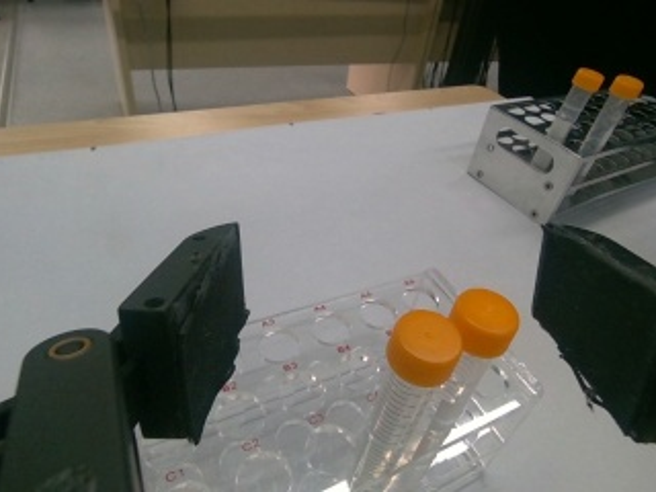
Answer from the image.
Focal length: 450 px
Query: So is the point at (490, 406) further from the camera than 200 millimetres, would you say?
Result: no
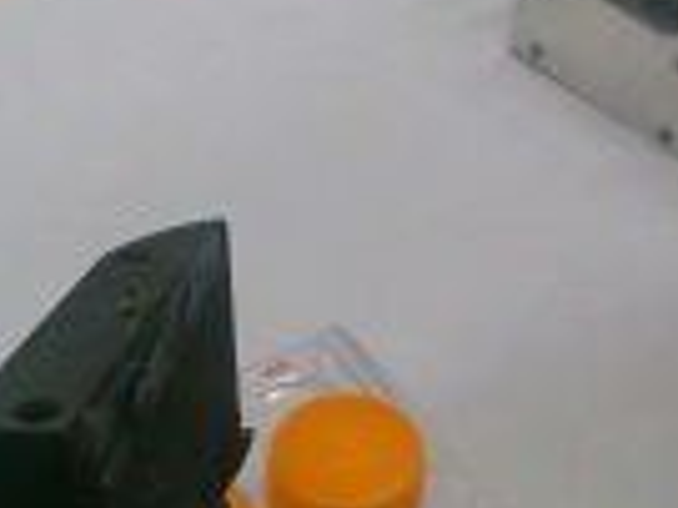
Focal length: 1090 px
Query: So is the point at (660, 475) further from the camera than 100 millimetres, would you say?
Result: yes
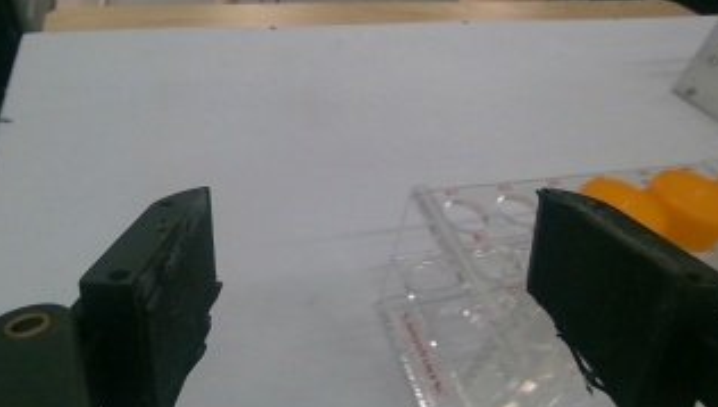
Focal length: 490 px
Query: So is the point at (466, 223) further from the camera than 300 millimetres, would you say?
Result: no
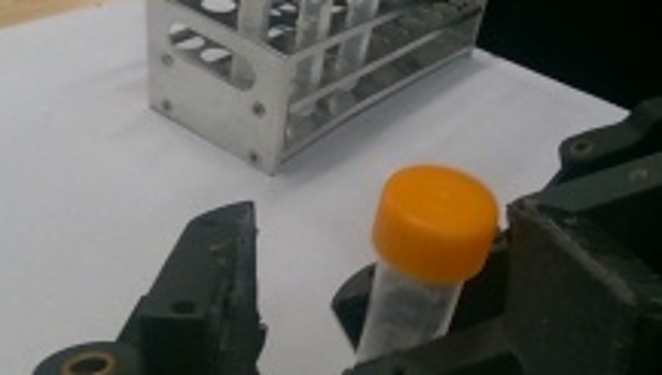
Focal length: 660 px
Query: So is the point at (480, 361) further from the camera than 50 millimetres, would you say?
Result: yes
